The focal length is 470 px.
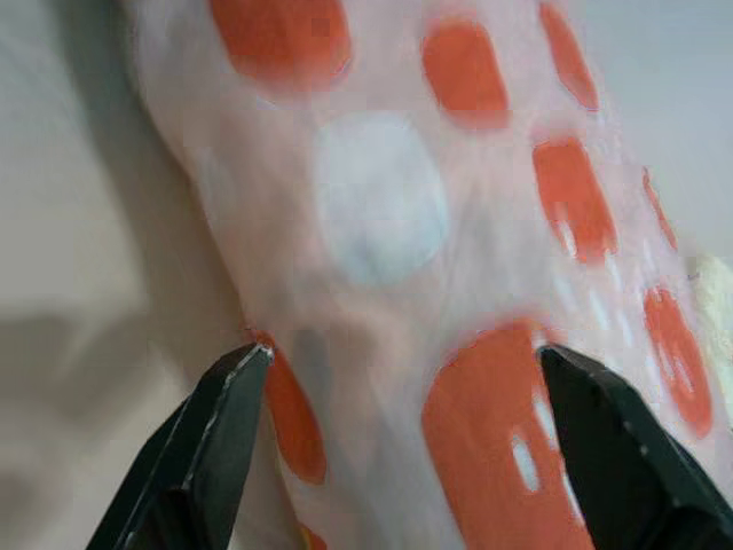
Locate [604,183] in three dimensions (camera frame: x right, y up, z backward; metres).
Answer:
(0.092, 0.037, -0.182)

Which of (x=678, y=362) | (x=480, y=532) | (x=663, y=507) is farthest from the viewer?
(x=678, y=362)

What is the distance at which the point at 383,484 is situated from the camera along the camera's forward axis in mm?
143

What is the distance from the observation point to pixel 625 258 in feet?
0.592

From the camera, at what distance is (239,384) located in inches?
3.59

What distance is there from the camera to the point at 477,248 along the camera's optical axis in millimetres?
150

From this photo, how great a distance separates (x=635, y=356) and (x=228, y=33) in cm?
18.2

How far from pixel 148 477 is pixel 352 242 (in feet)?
0.313

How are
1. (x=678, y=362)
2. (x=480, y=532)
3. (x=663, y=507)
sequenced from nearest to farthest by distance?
(x=663, y=507) < (x=480, y=532) < (x=678, y=362)

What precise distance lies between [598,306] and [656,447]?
10.0cm

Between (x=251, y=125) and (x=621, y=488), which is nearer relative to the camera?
(x=621, y=488)

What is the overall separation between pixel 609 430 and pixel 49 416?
0.607 ft

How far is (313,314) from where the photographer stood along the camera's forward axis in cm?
15.1

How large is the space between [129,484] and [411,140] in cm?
11.9

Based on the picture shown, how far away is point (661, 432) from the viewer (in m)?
0.076

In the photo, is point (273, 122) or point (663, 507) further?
point (273, 122)

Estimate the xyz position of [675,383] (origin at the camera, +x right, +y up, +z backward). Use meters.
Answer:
(0.122, -0.042, -0.187)

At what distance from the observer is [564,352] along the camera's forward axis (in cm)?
10.4

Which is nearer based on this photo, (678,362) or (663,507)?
(663,507)

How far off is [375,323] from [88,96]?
17.8 centimetres

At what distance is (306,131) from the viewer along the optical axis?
0.150 m

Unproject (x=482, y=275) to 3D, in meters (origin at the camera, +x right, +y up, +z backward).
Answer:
(0.036, 0.001, -0.149)

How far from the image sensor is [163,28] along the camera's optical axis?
0.164 meters
